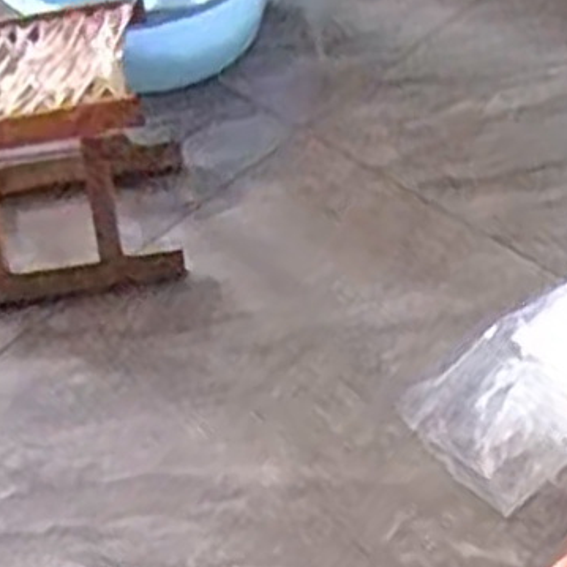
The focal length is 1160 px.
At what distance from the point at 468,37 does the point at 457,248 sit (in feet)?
1.25

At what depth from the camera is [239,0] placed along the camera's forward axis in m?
1.41

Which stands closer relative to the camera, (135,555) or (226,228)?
(135,555)

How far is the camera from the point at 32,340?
4.120 feet

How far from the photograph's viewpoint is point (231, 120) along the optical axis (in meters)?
1.46

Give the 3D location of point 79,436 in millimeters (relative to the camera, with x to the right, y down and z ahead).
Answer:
(-204, 154, 1152)

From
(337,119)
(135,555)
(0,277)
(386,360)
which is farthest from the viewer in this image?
(337,119)

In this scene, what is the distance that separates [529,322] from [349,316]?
18.7cm

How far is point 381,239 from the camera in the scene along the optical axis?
127.8 centimetres

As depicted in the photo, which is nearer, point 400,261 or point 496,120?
point 400,261

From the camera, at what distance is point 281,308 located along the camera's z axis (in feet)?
4.04

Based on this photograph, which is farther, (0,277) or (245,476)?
(0,277)

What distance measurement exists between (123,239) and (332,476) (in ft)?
1.38

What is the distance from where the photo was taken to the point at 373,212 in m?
1.31

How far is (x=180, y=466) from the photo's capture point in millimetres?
1098

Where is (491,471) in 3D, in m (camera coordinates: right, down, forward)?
(0.190, 0.171, 1.043)

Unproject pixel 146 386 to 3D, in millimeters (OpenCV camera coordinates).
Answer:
(-141, 106, 1184)

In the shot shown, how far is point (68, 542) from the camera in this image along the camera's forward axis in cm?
107.1

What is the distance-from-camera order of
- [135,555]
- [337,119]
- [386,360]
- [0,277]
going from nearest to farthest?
[135,555]
[386,360]
[0,277]
[337,119]

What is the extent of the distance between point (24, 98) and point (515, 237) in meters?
0.53

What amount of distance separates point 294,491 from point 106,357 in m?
0.27

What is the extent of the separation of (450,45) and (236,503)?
2.320ft

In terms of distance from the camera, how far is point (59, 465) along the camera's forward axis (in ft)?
3.71
